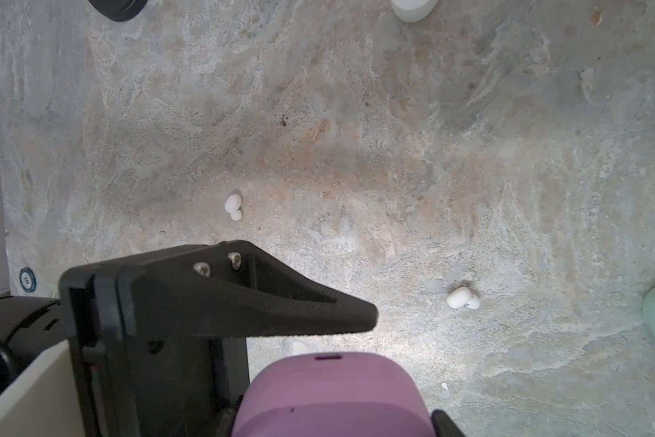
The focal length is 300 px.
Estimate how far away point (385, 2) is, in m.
0.266
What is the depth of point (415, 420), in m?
0.078
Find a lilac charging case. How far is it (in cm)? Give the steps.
Location: (330, 412)
Endpoints: (233, 427), (433, 427)
Size in the image = 433 − 233 = 200 px
Physical size ≈ 5.3 cm
Distance from the camera = focal length × physical size / size in the image = 300 × 5.3 / 200 = 8.0 cm
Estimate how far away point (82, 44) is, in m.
0.395
